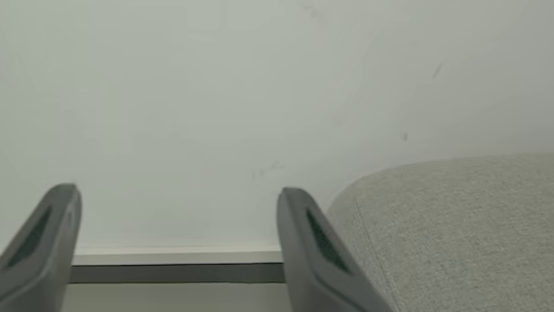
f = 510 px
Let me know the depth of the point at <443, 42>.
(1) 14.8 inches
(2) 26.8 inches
2
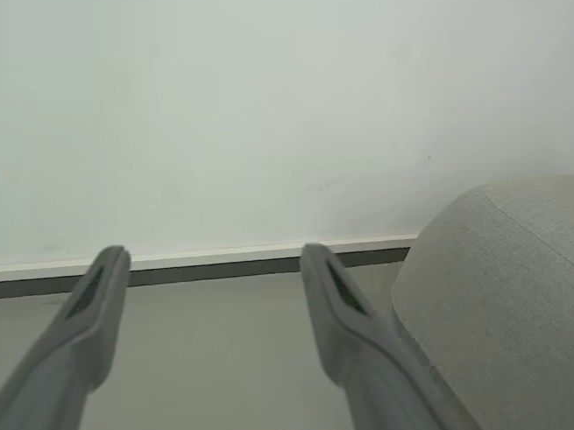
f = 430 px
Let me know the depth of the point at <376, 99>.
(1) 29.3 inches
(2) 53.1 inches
1
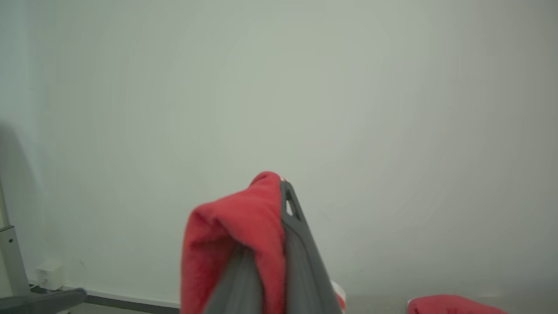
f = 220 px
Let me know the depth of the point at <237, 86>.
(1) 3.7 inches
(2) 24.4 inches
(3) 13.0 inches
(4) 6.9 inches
2
